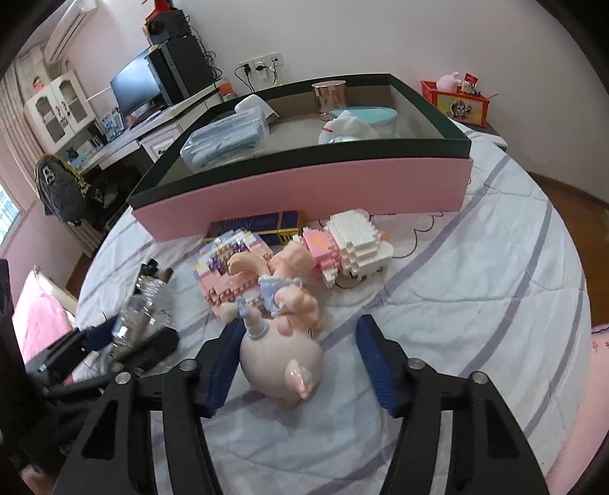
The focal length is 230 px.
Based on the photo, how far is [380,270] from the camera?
5.32 inches

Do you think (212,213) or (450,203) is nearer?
(450,203)

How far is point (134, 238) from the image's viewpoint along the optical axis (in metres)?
0.225

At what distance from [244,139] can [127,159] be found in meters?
2.062

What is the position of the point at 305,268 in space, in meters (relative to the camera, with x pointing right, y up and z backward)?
(0.002, -0.004, -0.117)

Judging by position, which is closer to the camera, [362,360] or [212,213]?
[362,360]

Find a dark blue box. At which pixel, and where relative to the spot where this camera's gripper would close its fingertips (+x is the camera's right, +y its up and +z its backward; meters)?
[263, 223], offset (-0.028, 0.064, -0.037)

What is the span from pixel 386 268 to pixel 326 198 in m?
0.061

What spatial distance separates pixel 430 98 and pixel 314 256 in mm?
1184

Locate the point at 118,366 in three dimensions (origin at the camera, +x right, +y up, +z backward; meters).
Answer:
(-0.097, -0.056, -0.088)

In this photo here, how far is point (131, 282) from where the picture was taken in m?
0.183

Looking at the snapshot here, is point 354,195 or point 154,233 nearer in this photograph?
point 354,195

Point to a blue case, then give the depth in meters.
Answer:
(225,140), 0.203 meters

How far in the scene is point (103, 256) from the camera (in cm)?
22.7

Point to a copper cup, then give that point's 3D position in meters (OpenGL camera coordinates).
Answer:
(329, 97), at (0.036, 0.207, -0.243)

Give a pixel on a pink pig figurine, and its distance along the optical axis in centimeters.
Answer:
(281, 354), 9.2 centimeters

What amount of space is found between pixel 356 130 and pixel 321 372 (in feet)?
0.533

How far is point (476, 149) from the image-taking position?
18.2cm

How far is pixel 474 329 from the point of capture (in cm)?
9.8

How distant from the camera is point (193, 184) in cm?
15.3

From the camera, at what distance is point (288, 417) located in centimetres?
9.9

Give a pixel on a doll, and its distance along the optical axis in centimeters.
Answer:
(293,266), 11.4 centimeters
